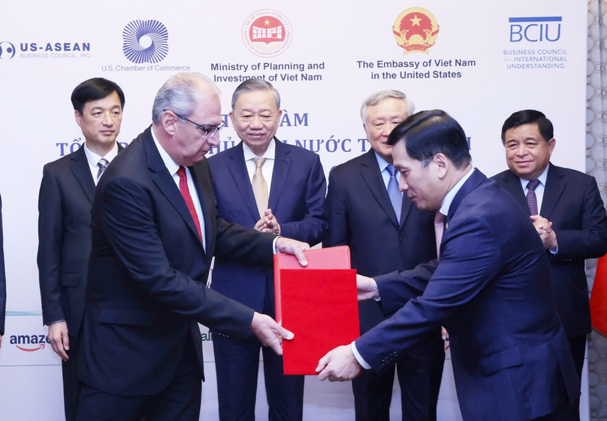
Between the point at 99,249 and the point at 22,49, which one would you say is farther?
the point at 22,49

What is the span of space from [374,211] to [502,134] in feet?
3.08

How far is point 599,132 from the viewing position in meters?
4.02

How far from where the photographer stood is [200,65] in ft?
12.5

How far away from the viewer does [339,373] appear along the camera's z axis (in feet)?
7.04

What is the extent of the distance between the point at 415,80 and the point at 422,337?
2165 mm

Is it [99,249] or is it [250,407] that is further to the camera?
[250,407]

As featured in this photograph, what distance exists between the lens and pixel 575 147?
3.81 meters

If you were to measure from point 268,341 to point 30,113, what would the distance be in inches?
97.4

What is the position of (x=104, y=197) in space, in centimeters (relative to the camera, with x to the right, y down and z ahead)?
(-67, -4, 209)

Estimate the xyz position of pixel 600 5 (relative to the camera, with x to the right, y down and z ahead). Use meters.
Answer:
(1.91, -1.31, 3.98)

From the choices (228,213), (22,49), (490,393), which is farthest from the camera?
(22,49)

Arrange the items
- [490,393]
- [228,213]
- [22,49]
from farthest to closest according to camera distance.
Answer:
[22,49]
[228,213]
[490,393]

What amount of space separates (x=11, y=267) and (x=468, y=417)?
303cm

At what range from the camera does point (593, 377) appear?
410cm

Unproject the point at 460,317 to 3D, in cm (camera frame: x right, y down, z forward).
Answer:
(52, 36, 206)

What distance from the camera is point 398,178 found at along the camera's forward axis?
9.91ft

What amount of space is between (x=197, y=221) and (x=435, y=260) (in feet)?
3.27

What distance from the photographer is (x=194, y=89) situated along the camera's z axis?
2.15 metres

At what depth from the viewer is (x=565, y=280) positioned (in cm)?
318

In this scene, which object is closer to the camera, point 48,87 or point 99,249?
point 99,249

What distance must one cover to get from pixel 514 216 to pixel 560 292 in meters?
1.46

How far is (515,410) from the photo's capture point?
6.17 ft
